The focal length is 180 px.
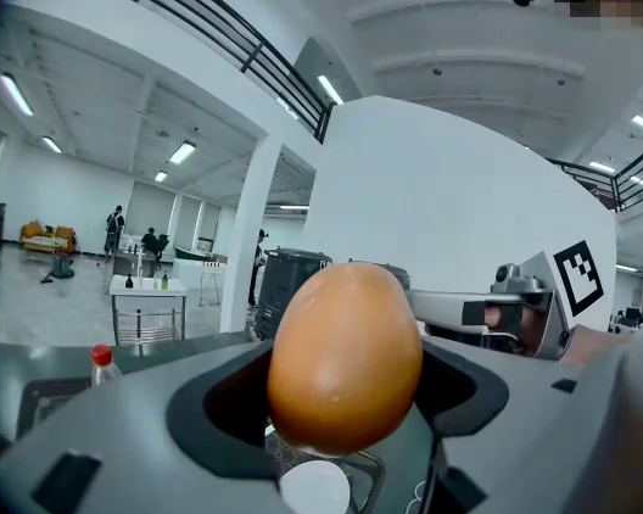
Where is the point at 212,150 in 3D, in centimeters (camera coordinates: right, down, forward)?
(-194.9, -184.5, 274.9)

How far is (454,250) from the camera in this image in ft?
5.067

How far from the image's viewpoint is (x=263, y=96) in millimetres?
1610

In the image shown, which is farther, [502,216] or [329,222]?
[329,222]

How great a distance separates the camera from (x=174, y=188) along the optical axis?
475.1cm

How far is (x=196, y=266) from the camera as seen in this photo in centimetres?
393.0

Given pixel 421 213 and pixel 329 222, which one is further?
pixel 329 222

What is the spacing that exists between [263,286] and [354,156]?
2.000m

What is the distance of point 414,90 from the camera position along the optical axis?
3512mm

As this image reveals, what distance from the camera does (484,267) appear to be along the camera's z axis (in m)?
1.371

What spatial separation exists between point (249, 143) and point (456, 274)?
10.493 feet

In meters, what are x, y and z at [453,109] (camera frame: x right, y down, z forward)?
(3.665, -4.252, 3.562)

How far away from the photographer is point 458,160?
5.046 ft

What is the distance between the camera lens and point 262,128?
174.1 cm

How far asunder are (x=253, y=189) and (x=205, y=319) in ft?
7.167

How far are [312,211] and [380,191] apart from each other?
992 mm

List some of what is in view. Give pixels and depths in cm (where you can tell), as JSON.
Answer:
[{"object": "food", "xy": [345, 356], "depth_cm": 9.6}, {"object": "white disc", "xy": [316, 496]}]

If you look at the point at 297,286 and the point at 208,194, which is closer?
the point at 297,286
